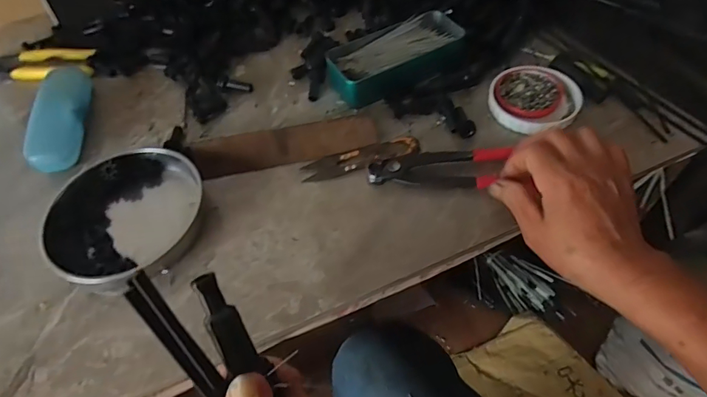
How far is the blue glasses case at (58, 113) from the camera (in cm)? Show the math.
Edges: (68, 66), (47, 172)
Real size: about 12.0 cm
Apparent size = sqrt((68 - 47)^2 + (172 - 66)^2) = 108 px
Focal length: about 450 px
Depth = focal length * real size / apparent size = 450 * 12.0 / 108 = 50.0 cm
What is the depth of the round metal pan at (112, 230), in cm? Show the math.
Edges: (44, 218), (200, 218)
Real size: about 14.2 cm
Apparent size = 200 - 44 = 156 px
Depth = focal length * real size / apparent size = 450 * 14.2 / 156 = 41.0 cm
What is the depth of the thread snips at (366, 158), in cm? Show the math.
Edges: (303, 179), (419, 146)
Real size: about 11.8 cm
Apparent size = sqrt((419 - 303)^2 + (179 - 146)^2) = 121 px
Depth = focal length * real size / apparent size = 450 * 11.8 / 121 = 43.9 cm
